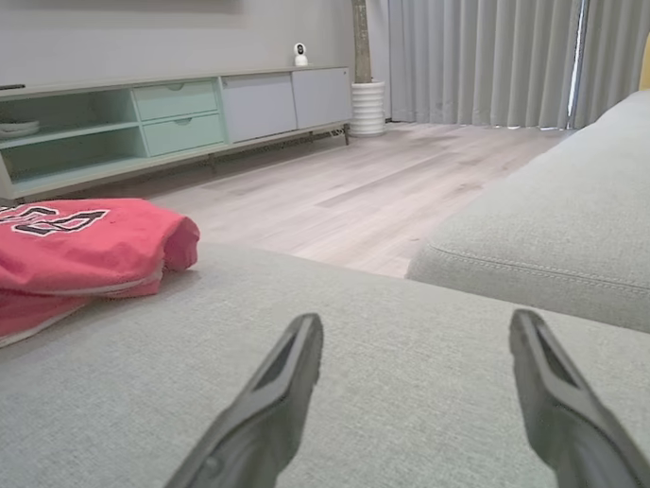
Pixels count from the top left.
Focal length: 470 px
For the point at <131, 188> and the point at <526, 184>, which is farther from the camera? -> The point at <131, 188>
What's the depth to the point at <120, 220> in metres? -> 0.42 metres
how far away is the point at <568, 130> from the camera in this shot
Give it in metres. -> 3.24 metres
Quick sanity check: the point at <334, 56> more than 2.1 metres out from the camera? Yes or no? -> Yes
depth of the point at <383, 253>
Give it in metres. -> 1.39 metres
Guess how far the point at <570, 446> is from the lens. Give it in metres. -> 0.07 metres
